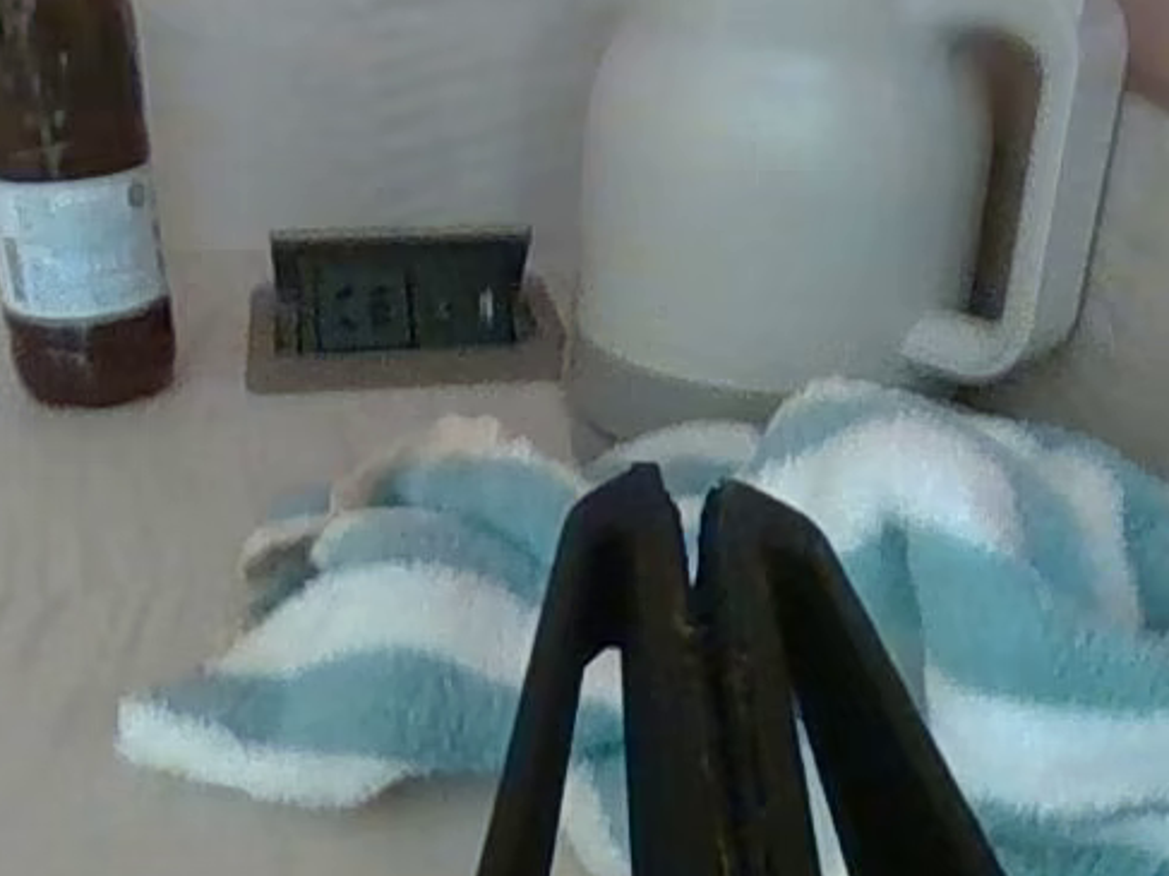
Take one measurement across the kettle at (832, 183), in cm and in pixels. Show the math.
Physical span ≈ 17.2 cm
Endpoints: (584, 163), (1099, 205)
Span in the image = √((1099 − 584)² + (205 − 163)²) = 517 px
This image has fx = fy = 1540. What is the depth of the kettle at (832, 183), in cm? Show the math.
Depth = focal length × physical span ÷ span in the image = 1540 × 17.2 ÷ 517 = 51.2 cm
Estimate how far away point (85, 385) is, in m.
0.608
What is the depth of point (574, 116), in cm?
76.9
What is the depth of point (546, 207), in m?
0.790
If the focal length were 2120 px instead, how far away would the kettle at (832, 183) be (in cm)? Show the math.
Depth = focal length × physical span ÷ span in the image = 2120 × 17.2 ÷ 517 = 70.5 cm
